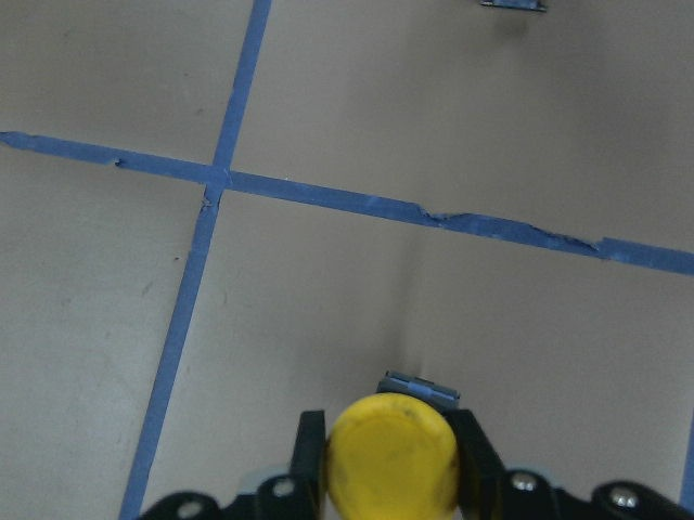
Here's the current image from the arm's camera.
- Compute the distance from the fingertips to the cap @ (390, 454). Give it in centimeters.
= 1.9
